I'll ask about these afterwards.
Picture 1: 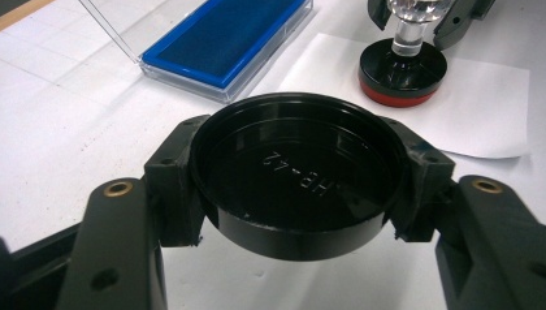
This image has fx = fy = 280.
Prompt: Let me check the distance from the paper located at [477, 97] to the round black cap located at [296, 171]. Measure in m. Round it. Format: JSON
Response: {"estimate_m": 0.15}

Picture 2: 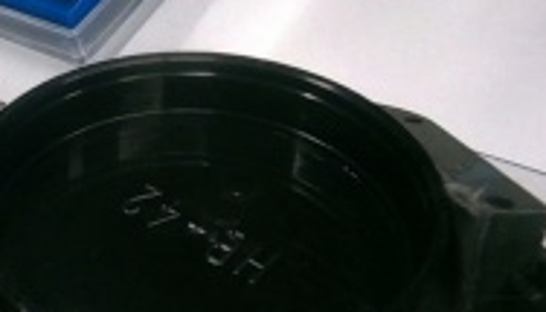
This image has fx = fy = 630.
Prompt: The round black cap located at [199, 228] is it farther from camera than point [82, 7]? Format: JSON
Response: {"estimate": false}

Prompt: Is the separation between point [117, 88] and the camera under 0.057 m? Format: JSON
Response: {"estimate": false}

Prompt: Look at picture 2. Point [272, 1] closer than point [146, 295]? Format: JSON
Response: {"estimate": false}

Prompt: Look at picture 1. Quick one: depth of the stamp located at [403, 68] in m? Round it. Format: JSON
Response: {"estimate_m": 0.17}

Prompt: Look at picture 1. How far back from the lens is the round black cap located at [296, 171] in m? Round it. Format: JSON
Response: {"estimate_m": 0.09}

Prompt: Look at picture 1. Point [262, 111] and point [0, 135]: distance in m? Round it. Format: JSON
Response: {"estimate_m": 0.23}

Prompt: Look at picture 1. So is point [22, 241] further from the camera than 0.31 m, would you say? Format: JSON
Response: {"estimate": false}

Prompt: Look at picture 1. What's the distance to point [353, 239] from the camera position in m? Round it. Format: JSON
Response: {"estimate_m": 0.07}

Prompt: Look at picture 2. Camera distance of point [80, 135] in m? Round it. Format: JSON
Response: {"estimate_m": 0.09}

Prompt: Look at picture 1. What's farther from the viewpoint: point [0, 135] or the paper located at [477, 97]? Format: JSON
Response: {"estimate": "point [0, 135]"}

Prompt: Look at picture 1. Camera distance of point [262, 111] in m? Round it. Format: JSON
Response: {"estimate_m": 0.10}

